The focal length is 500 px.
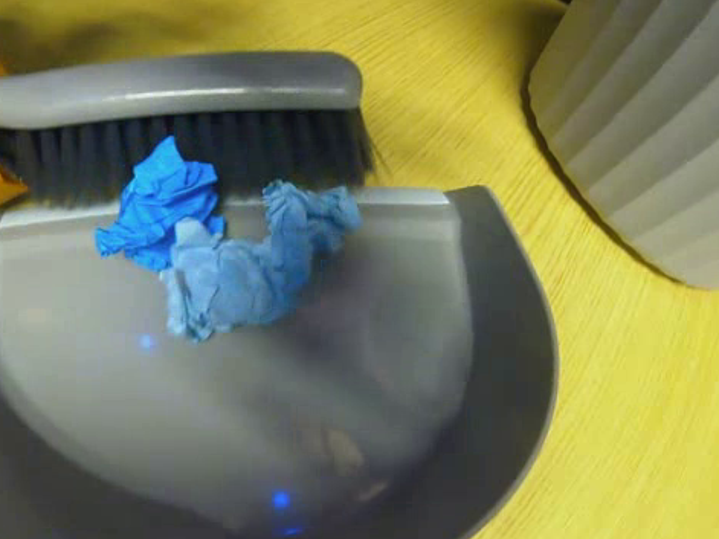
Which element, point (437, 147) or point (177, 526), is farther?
point (437, 147)

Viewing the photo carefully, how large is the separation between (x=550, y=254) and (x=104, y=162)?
189mm

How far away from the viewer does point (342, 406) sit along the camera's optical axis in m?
0.15

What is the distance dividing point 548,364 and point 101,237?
15.3 cm

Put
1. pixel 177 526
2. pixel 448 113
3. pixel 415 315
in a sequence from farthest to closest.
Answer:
1. pixel 448 113
2. pixel 415 315
3. pixel 177 526

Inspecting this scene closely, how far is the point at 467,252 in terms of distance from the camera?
18.5 cm

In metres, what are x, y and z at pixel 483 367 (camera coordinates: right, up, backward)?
(0.044, -0.036, -0.162)

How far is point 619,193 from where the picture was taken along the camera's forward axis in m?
0.20

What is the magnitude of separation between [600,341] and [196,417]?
17.6cm

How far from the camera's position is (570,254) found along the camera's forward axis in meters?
0.22

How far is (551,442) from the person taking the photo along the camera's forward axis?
0.587 feet

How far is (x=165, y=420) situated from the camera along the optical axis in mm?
140

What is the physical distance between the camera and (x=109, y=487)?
0.12 m

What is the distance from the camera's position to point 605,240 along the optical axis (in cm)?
22.7

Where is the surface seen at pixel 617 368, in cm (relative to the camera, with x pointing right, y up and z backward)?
(12.1, -4.3, -19.8)

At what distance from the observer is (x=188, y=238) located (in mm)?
155

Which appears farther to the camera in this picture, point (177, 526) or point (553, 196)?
point (553, 196)

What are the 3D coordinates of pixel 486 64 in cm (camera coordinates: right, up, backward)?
(8.4, 14.1, -26.8)

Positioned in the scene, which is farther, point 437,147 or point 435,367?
point 437,147

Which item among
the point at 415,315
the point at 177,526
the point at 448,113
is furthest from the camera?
the point at 448,113

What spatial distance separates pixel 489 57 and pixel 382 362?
0.23m

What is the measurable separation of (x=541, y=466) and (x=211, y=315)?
0.473ft

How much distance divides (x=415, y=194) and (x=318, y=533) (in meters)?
0.14
